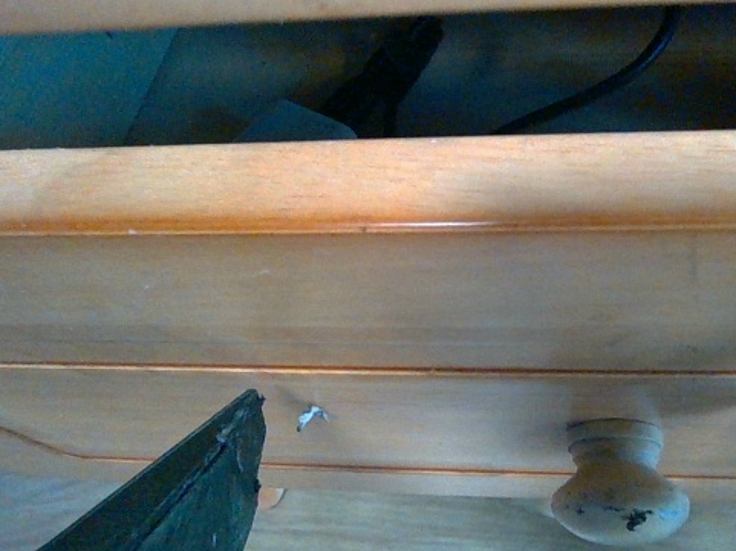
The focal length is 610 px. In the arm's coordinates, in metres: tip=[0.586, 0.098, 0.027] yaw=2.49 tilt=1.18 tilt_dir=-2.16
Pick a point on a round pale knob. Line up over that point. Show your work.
Round pale knob: at (622, 485)
Where the gripper would land: (498, 404)
Error right in the image ~ 0.019 m
Error up in the image ~ -0.010 m
Image right, in the arm's axes = (cos(yaw), sin(yaw)) = (cos(2.49), sin(2.49)) = (-0.795, 0.606)
Image up, in the arm's axes = (-sin(yaw), cos(yaw)) = (-0.606, -0.795)
Move = error right * image right + error up * image up = 0.019 * (-0.795, 0.606) + (-0.010) * (-0.606, -0.795) = (-0.009, 0.019) m
New position = tip + move = (0.586, 0.098) + (-0.009, 0.019) = (0.577, 0.117) m
Length of the move = sqrt((-0.009)**2 + 0.019**2) = 0.021 m
Lined up to begin with (within 0.02 m)? 0.021 >= 0.02, so no
